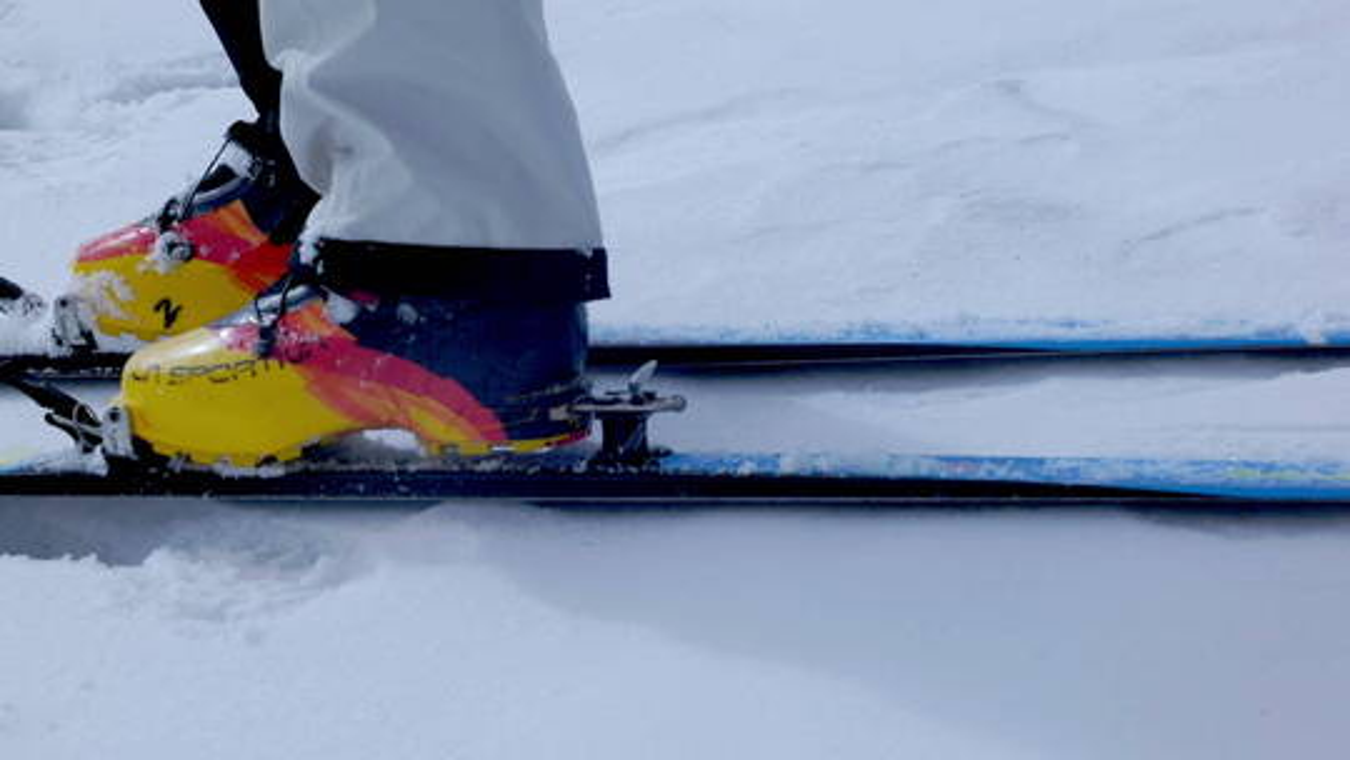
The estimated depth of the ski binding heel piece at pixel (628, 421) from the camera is 134 centimetres.
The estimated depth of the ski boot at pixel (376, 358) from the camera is 131 centimetres.
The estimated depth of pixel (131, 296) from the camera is 161 centimetres.
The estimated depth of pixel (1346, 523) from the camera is 122 centimetres.
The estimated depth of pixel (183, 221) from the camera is 160 centimetres.
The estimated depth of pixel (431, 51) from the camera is 122 centimetres.
